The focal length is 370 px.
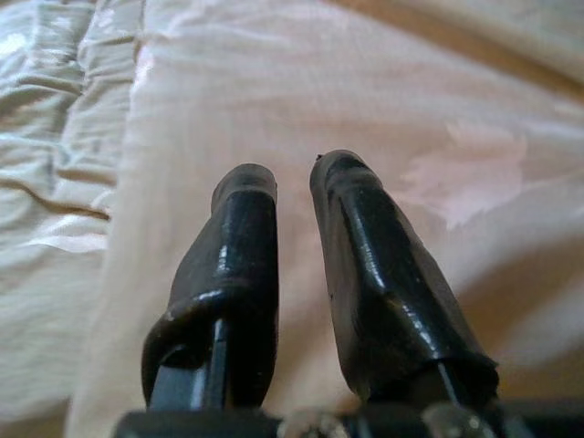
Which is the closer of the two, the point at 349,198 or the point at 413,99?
the point at 349,198

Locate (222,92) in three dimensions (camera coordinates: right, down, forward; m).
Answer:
(-0.044, -0.079, 0.234)

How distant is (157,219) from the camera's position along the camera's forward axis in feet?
0.633

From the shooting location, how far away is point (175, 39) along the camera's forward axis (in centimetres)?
28.5

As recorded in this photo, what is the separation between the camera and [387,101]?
0.208 m

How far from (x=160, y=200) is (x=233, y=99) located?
7.8 centimetres

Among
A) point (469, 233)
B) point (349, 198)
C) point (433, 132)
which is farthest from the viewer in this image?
point (433, 132)

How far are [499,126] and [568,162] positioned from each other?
35 millimetres

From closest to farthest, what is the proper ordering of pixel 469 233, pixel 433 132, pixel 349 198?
1. pixel 349 198
2. pixel 469 233
3. pixel 433 132

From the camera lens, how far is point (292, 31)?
10.06 inches

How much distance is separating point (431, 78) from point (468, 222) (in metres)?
0.102

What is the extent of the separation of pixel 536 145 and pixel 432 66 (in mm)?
78

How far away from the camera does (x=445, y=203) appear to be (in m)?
0.166

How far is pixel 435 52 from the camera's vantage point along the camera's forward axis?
0.222 metres

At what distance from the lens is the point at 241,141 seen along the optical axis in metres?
0.206

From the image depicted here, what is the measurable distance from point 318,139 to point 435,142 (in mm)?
60

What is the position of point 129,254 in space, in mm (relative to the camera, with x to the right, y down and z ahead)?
(-84, 20, 190)

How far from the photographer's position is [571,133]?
176 mm

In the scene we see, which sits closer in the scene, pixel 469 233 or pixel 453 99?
pixel 469 233

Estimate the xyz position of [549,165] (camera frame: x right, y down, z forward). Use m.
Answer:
(0.119, -0.023, 0.167)

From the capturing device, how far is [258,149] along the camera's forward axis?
200 mm

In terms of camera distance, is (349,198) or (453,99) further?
(453,99)

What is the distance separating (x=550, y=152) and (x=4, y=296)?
276 millimetres
